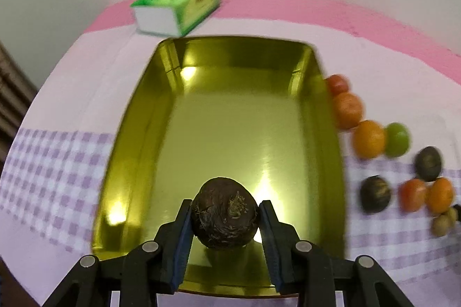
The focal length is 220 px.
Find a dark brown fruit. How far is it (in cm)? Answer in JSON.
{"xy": [225, 218], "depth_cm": 10.1}
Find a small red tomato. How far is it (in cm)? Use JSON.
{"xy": [408, 197], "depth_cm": 15.2}
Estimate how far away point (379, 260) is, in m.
0.144
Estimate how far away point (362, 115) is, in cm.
18.9
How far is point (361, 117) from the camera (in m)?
0.189
